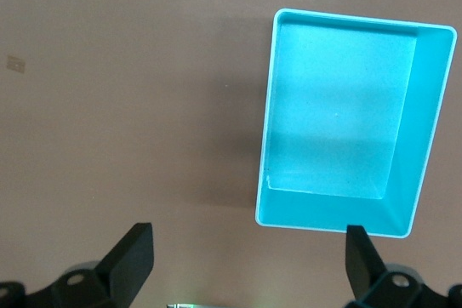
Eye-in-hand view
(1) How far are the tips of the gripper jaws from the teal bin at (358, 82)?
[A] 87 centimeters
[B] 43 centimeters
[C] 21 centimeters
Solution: [B] 43 centimeters
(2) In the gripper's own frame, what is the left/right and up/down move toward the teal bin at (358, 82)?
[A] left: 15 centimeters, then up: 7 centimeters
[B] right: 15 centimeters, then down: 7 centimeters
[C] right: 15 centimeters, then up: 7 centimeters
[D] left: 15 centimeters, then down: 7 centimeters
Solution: [C] right: 15 centimeters, then up: 7 centimeters
